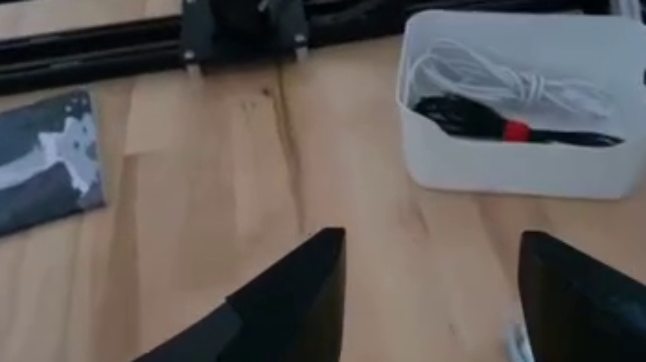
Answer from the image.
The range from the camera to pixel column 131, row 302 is 43 centimeters.
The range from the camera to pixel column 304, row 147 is 52 centimeters.
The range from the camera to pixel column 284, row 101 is 56 centimeters.
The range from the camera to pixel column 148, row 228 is 47 centimeters.
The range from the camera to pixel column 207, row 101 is 57 centimeters.
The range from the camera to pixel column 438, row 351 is 37 centimeters.
